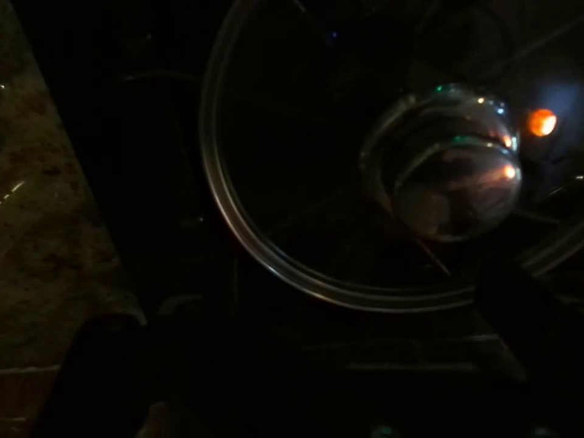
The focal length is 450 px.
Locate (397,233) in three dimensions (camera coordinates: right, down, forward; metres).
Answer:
(0.056, 0.008, 0.242)

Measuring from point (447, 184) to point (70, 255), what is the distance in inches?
10.91

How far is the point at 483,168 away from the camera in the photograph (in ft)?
0.51

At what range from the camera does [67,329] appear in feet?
1.20

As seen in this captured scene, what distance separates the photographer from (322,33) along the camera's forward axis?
18.3 centimetres

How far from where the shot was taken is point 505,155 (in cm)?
15.3

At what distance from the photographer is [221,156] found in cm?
20.5

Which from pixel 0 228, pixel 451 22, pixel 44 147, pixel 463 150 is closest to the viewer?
pixel 463 150

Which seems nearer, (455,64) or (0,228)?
(455,64)

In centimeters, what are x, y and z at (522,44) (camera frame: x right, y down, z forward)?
(9.4, -7.1, 18.8)

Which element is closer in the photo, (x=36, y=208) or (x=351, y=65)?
(x=351, y=65)

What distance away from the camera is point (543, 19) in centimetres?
18.2

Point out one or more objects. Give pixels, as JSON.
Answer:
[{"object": "glass lid", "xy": [429, 160]}]

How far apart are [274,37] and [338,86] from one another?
0.116 ft

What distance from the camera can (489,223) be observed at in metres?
0.17

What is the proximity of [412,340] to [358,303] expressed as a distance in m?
0.13

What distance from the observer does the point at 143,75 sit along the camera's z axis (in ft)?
0.76

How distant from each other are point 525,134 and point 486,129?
0.214 ft
